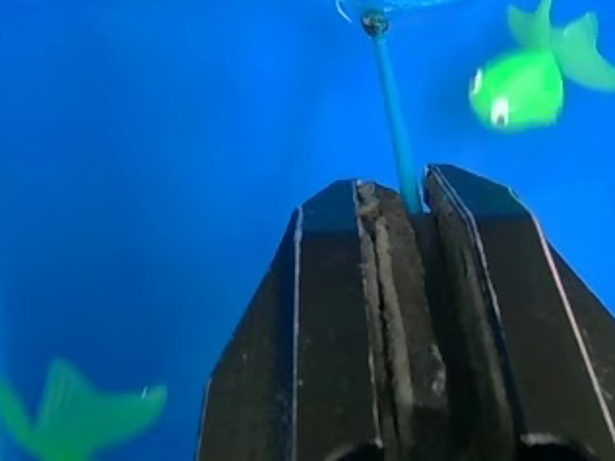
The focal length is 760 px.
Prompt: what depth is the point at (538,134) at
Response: about 6.8 inches

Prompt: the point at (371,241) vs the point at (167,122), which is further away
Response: the point at (167,122)

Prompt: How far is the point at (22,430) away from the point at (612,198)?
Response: about 5.2 inches

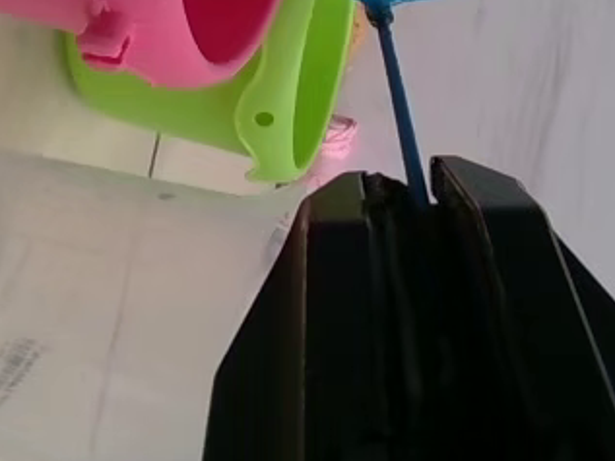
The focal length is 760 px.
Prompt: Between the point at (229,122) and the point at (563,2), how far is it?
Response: about 22.2 inches

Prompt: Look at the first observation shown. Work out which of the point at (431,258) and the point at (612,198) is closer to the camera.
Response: the point at (431,258)

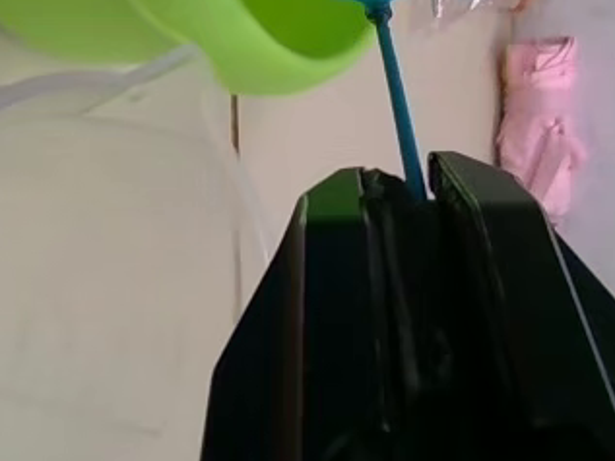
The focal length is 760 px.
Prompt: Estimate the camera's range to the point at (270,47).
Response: about 7.0 inches

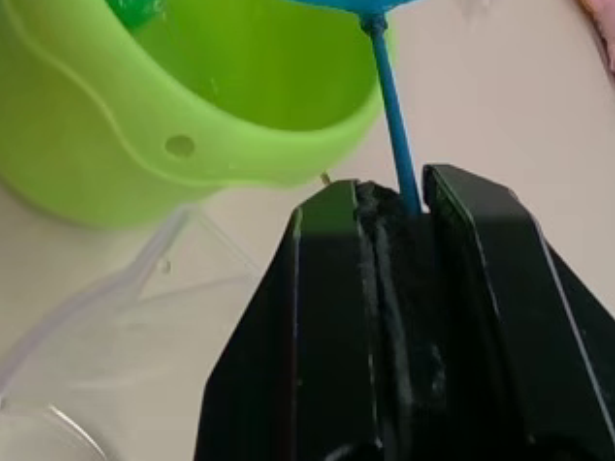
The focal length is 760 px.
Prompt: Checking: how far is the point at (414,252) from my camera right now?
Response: about 3.0 inches

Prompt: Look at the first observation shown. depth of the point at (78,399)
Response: about 5.3 inches

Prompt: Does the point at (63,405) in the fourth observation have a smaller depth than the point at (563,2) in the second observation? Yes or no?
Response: yes

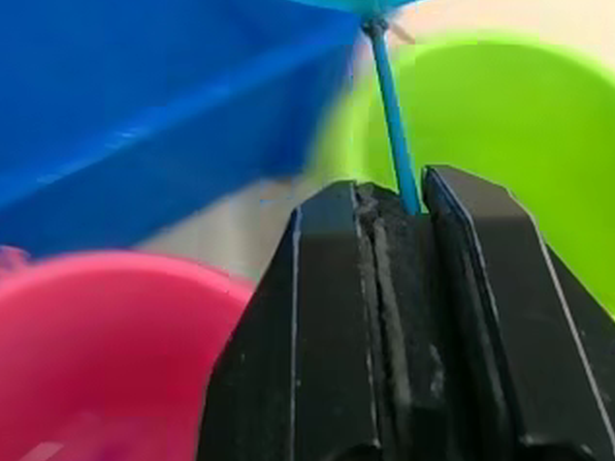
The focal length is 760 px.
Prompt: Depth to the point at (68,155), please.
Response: about 8.4 inches

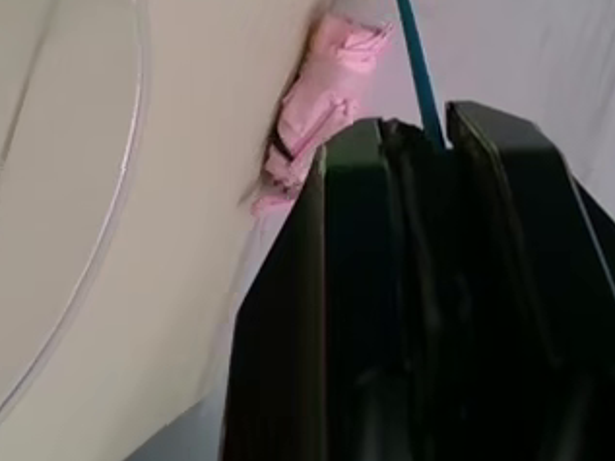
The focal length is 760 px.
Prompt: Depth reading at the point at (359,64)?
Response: about 24.9 inches

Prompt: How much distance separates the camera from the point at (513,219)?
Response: about 2.5 inches

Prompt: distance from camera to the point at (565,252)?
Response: about 2.5 inches

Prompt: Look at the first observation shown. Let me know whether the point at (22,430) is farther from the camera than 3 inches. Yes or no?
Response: yes

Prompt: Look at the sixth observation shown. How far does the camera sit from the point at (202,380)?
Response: about 29.3 inches

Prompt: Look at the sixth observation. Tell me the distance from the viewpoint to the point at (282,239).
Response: about 2.8 inches

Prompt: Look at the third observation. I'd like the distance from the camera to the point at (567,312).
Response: about 2.5 inches

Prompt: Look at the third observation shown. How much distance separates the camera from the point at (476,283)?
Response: about 2.6 inches

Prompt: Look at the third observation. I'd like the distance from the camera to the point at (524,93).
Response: about 23.9 inches

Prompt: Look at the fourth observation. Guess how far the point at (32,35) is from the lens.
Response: about 6.9 inches

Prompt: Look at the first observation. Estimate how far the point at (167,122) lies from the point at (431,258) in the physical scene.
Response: about 3.7 inches

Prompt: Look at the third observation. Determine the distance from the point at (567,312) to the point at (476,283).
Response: about 0.3 inches

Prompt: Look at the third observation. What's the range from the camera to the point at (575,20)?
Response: about 24.6 inches

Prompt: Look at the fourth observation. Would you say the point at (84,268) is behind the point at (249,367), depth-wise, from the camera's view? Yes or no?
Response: yes

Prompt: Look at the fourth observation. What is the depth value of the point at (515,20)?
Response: about 19.8 inches

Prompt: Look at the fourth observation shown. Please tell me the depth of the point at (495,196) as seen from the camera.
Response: about 3.0 inches

